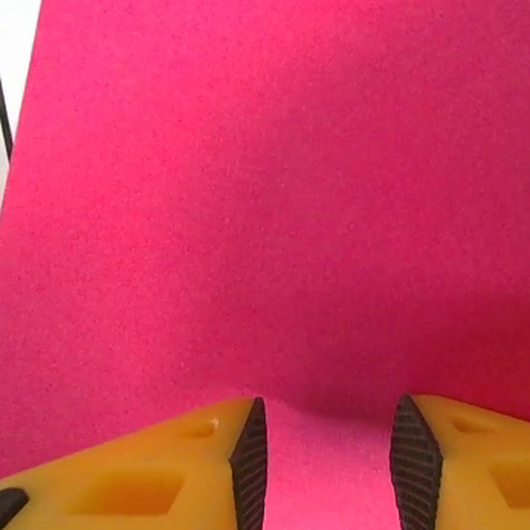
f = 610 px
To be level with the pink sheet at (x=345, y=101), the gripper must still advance 16 mm.
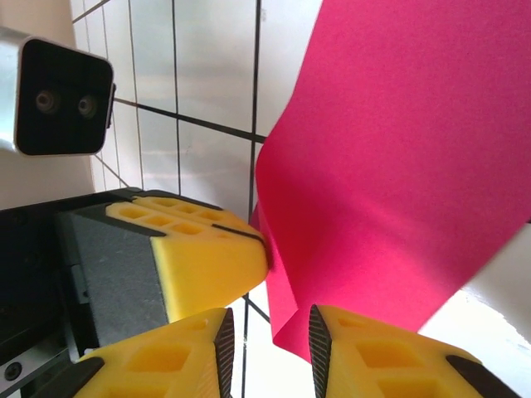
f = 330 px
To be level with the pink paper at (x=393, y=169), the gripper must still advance 34 mm.
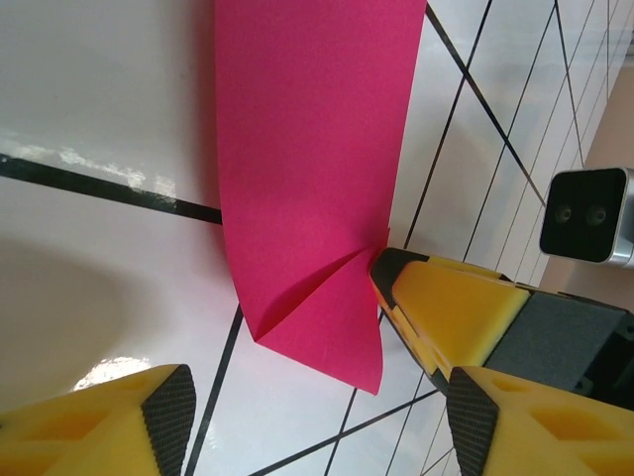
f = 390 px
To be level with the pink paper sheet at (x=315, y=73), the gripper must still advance 56 mm.
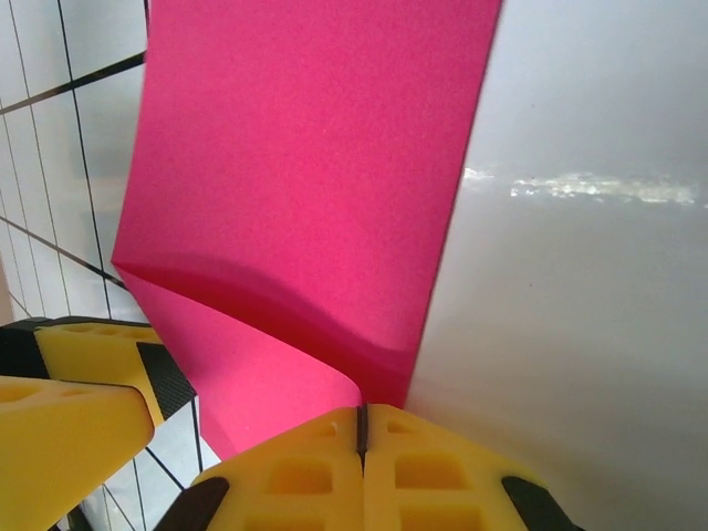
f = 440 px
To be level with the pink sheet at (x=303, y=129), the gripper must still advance 40 mm.
